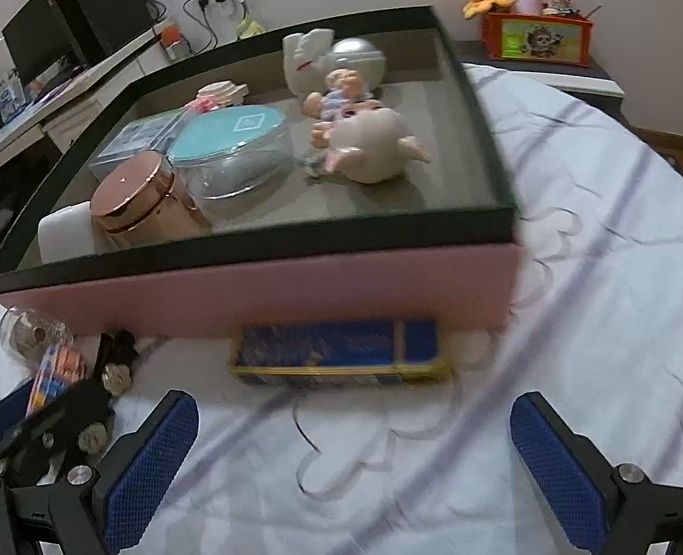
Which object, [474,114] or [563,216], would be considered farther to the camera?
[563,216]

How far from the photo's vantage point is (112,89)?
879mm

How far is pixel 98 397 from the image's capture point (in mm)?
130

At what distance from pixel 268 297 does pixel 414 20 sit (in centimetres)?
23.6

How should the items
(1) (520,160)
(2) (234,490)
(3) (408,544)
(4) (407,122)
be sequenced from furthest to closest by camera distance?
(4) (407,122)
(1) (520,160)
(2) (234,490)
(3) (408,544)

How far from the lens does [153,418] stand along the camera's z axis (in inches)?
3.43

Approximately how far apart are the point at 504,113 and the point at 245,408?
0.708ft

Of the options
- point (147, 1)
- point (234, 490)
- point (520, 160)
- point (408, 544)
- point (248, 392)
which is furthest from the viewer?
point (147, 1)

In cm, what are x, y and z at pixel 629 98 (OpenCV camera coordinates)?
(110.3, -71.0, 100.2)

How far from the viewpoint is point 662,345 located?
10.1 centimetres

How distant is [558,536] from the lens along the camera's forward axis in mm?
78

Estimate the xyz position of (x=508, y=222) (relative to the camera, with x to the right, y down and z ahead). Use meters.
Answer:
(0.043, -0.014, 0.089)

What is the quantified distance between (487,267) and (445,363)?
0.037 m

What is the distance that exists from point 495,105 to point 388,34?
100 millimetres

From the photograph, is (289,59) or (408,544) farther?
(289,59)

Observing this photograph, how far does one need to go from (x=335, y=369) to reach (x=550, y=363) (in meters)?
0.074

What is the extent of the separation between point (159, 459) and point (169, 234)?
0.110 metres

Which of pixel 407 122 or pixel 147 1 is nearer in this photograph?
pixel 407 122

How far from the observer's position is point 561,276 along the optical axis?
131 millimetres

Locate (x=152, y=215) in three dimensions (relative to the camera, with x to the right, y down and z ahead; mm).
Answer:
(-84, -28, 151)

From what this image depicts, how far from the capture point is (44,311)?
6.08 inches

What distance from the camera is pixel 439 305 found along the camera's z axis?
11.7 cm

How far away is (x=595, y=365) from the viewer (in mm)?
106
